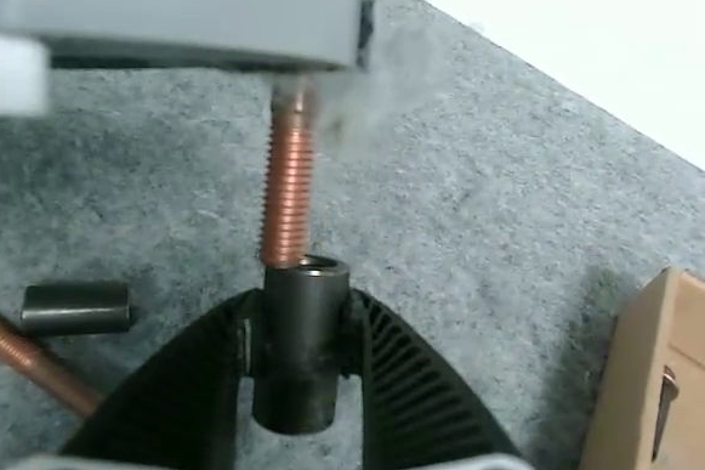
| the sleeve_width (mm) | 18 |
| the sleeve z distance from camera (mm) | 189 |
| 3D distance between the sleeve seen at column 78, row 306 and the loose bolt seen at column 30, row 358 (mm) | 21 |
